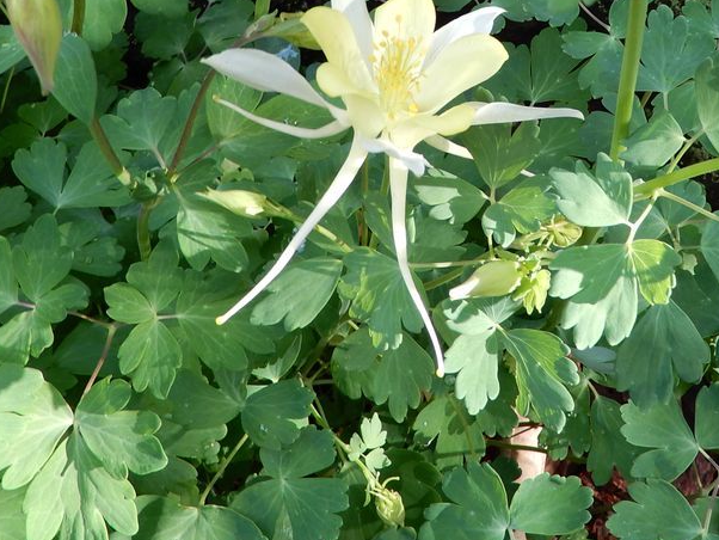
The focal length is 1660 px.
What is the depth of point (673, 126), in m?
0.361
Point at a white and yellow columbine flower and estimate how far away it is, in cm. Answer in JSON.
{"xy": [382, 99], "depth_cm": 33.4}
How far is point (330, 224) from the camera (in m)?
0.371
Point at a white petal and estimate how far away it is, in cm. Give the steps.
Location: (403, 259)
Opposite edges: (391, 159), (440, 375)
Size in the image = sqrt((440 - 391)^2 + (375 - 159)^2) = 221 px
Actual size: about 4.4 cm
Distance from the camera = focal length * actual size / size in the image = 1660 * 4.4 / 221 = 33.0 cm
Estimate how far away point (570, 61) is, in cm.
41.2
